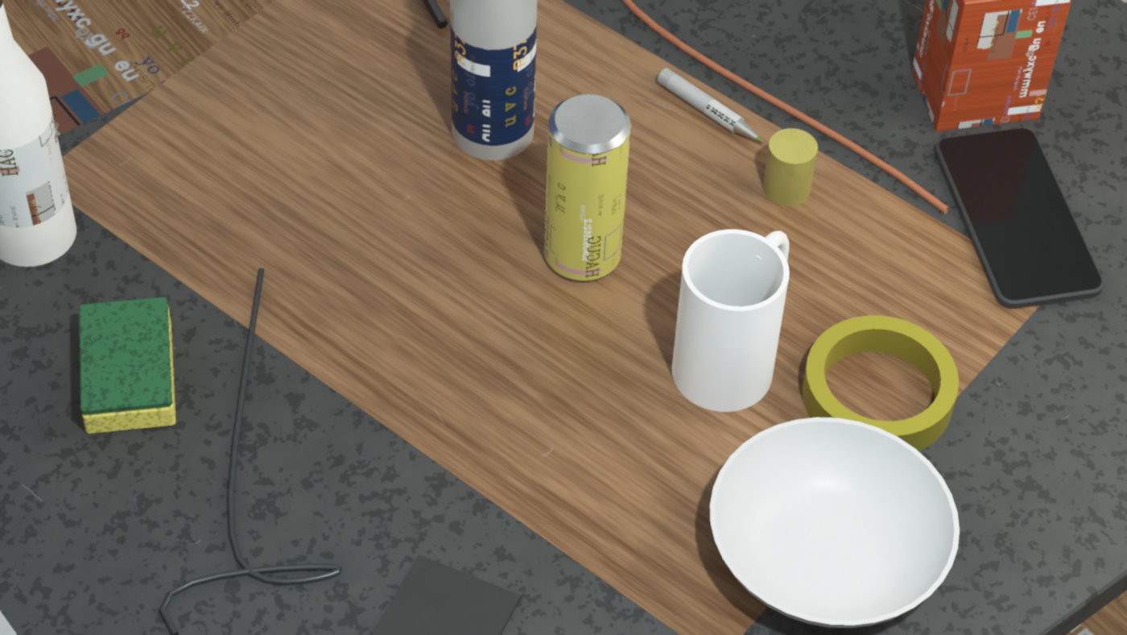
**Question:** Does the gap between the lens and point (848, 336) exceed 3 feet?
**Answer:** Yes.

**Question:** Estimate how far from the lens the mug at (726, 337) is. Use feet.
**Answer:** I'd say 4.6 feet.

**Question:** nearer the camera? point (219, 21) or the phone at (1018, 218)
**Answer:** The phone at (1018, 218) is nearer the lens.

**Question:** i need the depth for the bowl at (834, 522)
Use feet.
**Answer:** That's 4.6 feet.

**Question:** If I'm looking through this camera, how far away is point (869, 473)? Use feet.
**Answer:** About 4.6 feet from the camera.

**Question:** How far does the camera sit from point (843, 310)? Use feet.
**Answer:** I'd estimate 5.0 feet.

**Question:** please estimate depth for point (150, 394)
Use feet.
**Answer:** Around 4.7 feet.

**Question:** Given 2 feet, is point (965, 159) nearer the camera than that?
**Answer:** No.

